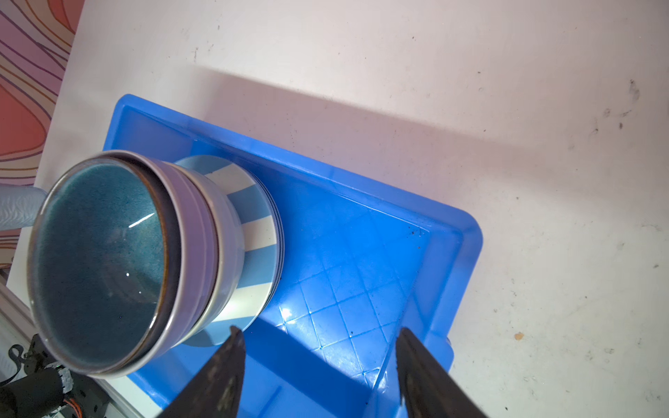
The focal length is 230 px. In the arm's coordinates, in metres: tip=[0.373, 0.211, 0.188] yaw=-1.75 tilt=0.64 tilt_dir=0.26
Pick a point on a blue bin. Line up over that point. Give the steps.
Blue bin: pixel (382, 248)
Going straight down, the gripper lands at: (365, 273)
Offset right in the image ≈ 0.018 m
Offset up in the image ≈ 0.025 m
Image right, in the arm's axes = (cos(yaw), sin(yaw)) = (cos(-1.75), sin(-1.75)) = (-0.178, -0.984)
Image up, in the arm's axes = (-sin(yaw), cos(yaw)) = (0.984, -0.178)
Move = offset right * image right + offset up * image up = 0.018 * (-0.178, -0.984) + 0.025 * (0.984, -0.178) = (0.021, -0.022) m
Goal = tip + move = (0.373, 0.211) + (0.021, -0.022) = (0.394, 0.189) m
Length of the move = sqrt(0.021^2 + (-0.022)^2) = 0.030 m
Lined up before moving (within 0.02 m)? 0.030 >= 0.02, so no
